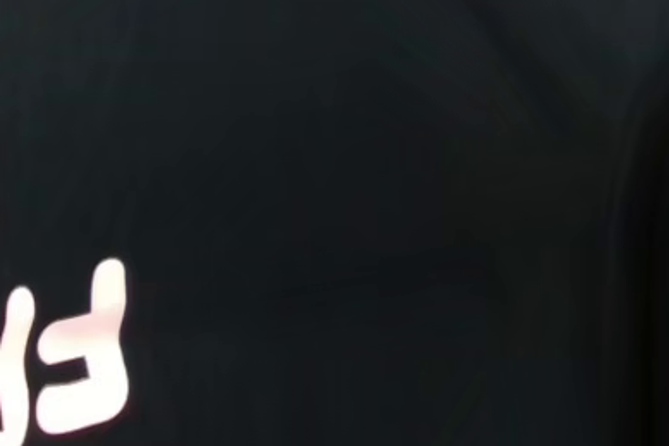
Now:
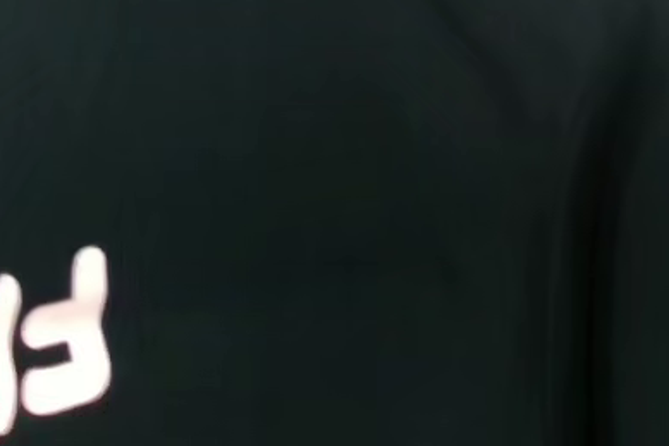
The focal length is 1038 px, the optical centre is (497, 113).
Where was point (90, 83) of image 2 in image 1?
[112, 88]
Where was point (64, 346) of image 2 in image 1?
[81, 362]
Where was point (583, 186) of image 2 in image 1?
[636, 195]
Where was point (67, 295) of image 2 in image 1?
[86, 308]
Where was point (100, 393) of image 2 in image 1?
[120, 411]
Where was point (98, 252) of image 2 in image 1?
[119, 263]
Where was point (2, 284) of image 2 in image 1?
[17, 298]
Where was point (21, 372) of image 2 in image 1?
[35, 389]
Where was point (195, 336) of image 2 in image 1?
[219, 352]
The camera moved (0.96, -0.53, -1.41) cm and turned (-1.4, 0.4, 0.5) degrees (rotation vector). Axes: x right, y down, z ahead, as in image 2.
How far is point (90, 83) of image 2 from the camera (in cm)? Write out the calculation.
Match in image 1: (112, 88)
Lens distortion: small
With the camera's turn undone = (112, 88) rotated by (1.4, -0.4, -0.5) degrees = (103, 66)
Disparity in y = 66 − 83 = -17 px
Pixels from centre = 66 − 113 = -47 px
Depth = (focal length × move down − pixels from centre × move ahead) ÷ disparity = (1038 × (-0.53) − (-47) × (-1.41)) ÷ (-17) = (-550.14 − 66.27) ÷ (-17) = -616.41 ÷ (-17) = 36.3 cm
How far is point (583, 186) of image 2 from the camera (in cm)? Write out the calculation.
Match in image 1: (636, 195)
Lens distortion: small
With the camera's turn undone = (636, 195) rotated by (1.4, -0.4, -0.5) degrees = (629, 168)
Disparity in x = 629 − 583 = 46 px
Pixels from centre = 629 − 497 = 132 px
Depth = (focal length × move right − pixels from centre × move ahead) ÷ disparity = (1038 × 0.96 − 132 × (-1.41)) ÷ 46 = (996.48 − (-186.12)) ÷ 46 = 1182.6 ÷ 46 = 25.7 cm
